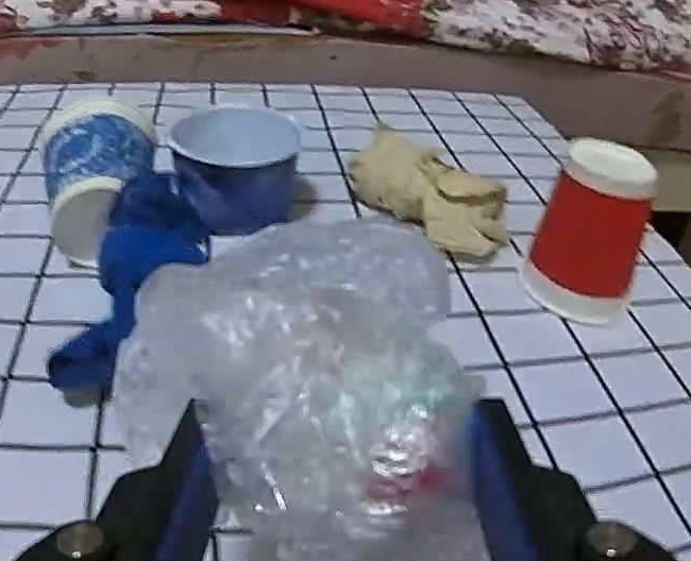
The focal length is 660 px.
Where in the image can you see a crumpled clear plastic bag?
(298, 361)

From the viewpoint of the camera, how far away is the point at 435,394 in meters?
0.111

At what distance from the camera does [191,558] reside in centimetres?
9.0

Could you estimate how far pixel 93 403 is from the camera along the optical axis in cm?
25.7

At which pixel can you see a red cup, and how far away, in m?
(591, 228), 0.314 m

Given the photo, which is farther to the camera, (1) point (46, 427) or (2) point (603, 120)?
(2) point (603, 120)

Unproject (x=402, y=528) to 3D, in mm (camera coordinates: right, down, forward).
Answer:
(10, 43, 106)

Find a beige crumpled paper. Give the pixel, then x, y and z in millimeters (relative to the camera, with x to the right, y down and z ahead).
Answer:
(430, 186), at (50, -55, 379)

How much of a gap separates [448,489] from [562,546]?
0.034 meters

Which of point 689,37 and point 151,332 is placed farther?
point 689,37

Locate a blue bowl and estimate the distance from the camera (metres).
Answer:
[234, 166], 0.338 metres

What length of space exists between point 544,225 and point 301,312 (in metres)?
0.256

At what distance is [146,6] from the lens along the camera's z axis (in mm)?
581

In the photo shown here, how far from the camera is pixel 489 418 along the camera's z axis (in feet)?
0.361

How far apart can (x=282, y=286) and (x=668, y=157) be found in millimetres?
851

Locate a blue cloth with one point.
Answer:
[134, 284]

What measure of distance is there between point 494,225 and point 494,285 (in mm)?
40

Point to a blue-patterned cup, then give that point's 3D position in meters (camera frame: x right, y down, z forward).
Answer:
[90, 177], at (-0.128, -0.050, 0.306)

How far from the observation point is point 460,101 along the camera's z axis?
1.961ft

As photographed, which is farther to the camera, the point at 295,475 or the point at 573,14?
the point at 573,14

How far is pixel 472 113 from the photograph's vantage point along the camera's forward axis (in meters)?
0.572

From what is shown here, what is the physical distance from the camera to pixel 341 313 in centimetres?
11.3

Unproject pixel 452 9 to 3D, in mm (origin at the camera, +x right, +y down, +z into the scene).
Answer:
(115, -290, 650)
